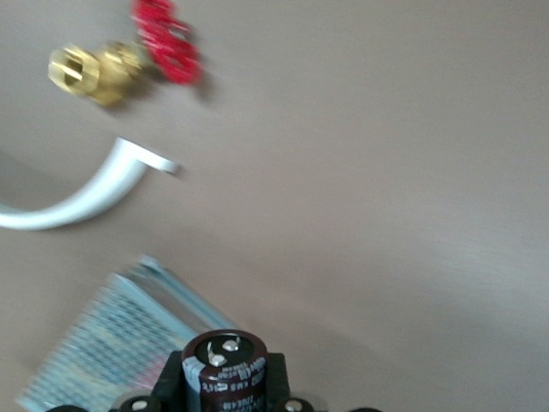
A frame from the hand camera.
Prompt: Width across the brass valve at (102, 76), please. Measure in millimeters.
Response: 30

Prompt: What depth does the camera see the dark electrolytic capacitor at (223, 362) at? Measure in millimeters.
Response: 137

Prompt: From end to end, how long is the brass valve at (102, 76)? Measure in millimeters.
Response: 50

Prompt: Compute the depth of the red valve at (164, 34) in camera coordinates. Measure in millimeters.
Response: 204

